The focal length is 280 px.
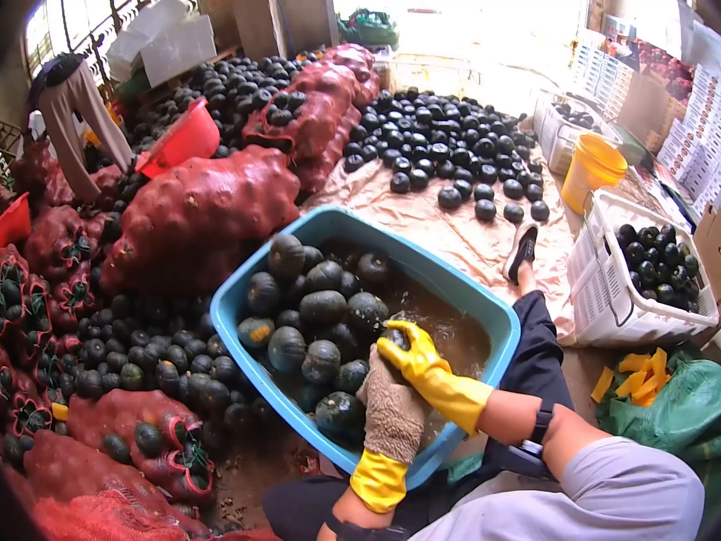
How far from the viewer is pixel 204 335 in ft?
3.044

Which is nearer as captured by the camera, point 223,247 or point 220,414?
point 220,414

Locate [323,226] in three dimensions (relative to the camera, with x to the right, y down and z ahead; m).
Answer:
(-0.100, -0.120, 0.750)

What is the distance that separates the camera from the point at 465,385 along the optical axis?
0.363m

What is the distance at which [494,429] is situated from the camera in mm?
302

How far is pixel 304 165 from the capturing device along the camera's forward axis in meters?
1.130

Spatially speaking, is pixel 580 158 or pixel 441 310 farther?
pixel 580 158

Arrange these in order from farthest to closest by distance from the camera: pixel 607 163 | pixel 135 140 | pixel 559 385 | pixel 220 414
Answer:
pixel 135 140 > pixel 607 163 > pixel 220 414 > pixel 559 385

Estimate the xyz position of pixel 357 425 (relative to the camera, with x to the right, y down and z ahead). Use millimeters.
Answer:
(-8, 282, 448)

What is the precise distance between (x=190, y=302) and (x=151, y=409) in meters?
0.468

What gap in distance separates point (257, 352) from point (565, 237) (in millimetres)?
1206

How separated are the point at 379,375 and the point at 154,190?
36.65 inches

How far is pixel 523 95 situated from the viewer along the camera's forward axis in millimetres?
1324

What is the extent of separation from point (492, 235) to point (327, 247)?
661mm

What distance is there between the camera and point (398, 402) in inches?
14.58

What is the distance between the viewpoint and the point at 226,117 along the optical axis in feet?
3.900

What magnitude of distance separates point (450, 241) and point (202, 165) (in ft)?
3.277

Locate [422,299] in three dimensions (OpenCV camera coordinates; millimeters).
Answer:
(149, 70, 659)

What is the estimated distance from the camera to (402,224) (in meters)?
1.069

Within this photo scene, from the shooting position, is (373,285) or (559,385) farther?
(373,285)

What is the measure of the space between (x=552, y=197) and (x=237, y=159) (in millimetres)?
1431

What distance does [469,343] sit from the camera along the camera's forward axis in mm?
574

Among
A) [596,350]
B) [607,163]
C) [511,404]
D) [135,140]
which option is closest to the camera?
[511,404]
